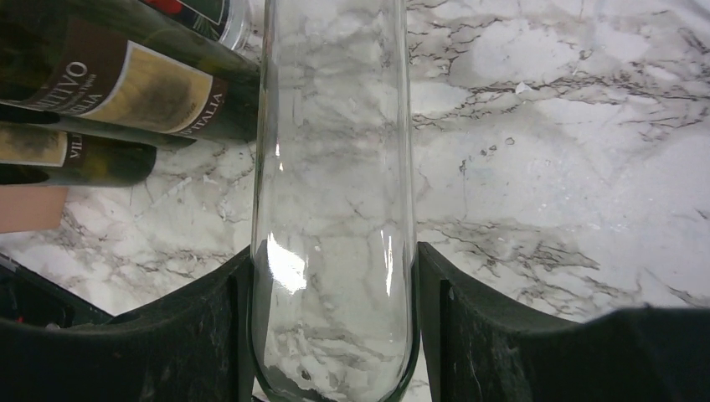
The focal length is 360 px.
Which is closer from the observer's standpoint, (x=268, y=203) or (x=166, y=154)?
(x=268, y=203)

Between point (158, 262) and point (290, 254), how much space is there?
29.5 centimetres

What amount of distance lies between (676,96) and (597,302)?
0.452 feet

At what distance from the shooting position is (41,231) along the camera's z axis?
1.384 ft

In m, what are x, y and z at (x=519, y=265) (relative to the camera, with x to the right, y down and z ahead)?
(0.114, 0.044, 0.253)

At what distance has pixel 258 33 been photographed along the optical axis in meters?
0.32

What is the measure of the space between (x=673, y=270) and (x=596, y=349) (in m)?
0.25

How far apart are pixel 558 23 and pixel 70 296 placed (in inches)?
21.21

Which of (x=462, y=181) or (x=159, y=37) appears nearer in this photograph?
(x=159, y=37)

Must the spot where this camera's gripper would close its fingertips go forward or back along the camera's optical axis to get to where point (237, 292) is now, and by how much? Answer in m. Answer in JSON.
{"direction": "back", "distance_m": 0.047}

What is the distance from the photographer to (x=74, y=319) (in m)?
0.40

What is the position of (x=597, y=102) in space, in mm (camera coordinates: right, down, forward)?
(158, -66, 235)

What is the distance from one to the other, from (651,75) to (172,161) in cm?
39.0

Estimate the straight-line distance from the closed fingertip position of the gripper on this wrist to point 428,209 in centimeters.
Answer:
13.8

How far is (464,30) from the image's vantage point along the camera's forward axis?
26.2 centimetres

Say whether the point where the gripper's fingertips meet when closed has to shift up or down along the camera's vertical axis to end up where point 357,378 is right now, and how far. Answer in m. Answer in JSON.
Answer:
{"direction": "down", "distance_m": 0.039}

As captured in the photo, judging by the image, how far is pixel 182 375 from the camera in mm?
67

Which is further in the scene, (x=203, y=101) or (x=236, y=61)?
(x=236, y=61)

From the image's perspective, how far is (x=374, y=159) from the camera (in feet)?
0.46

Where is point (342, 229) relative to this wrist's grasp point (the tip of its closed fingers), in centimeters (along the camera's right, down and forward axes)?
(0.0, -0.9, -1.6)

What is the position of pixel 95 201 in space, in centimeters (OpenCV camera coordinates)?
(-28.4, -0.2, 39.1)

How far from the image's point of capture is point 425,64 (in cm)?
27.2

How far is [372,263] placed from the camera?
13.0 centimetres

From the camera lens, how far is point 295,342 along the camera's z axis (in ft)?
0.40

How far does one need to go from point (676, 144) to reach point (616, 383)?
0.850 ft

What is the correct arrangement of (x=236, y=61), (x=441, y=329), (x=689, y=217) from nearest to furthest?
(x=441, y=329)
(x=689, y=217)
(x=236, y=61)

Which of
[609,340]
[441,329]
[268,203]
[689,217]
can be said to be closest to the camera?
[609,340]
